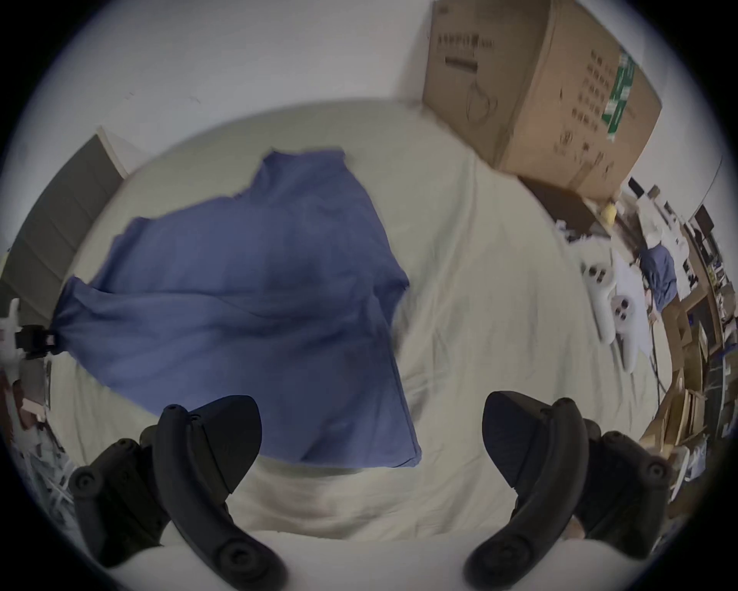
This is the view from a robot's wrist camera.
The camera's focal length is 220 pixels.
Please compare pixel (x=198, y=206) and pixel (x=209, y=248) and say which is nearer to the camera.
Pixel (x=209, y=248) is nearer the lens.
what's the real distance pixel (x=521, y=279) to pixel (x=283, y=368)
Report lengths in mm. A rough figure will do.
Around 300 mm, point to point.
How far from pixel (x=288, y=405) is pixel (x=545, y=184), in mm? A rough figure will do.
They're about 670 mm apart.
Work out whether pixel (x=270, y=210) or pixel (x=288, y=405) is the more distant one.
Pixel (x=270, y=210) is the farther one.
